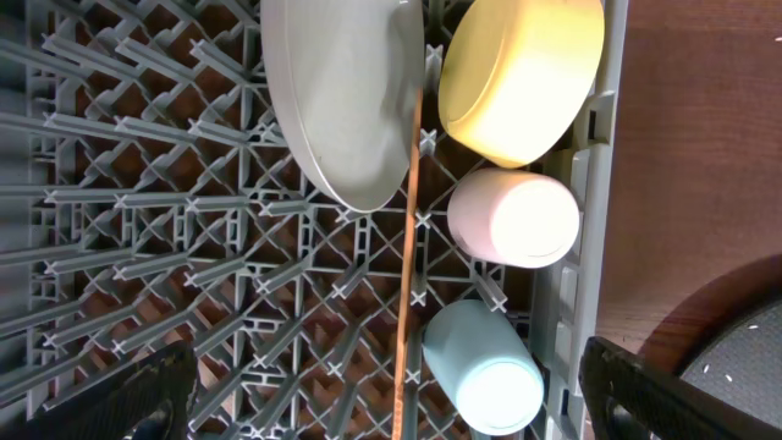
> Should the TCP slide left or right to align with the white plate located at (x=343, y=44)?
Hmm, left.
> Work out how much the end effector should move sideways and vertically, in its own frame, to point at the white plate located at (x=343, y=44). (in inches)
It's 1.1 inches left and 2.5 inches up.
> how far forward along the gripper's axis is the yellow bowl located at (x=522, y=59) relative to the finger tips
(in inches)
5.8 inches.
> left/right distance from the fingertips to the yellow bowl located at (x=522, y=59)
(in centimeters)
Best guess: 6.7 centimeters right.
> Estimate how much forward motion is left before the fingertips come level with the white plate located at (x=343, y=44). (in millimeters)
177 millimeters.
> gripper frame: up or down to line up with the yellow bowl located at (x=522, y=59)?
The gripper should go up.
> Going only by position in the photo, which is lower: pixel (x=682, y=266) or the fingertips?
In the photo, the fingertips appear lower than pixel (x=682, y=266).
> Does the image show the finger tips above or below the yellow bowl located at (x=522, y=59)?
In the image, the finger tips are below the yellow bowl located at (x=522, y=59).
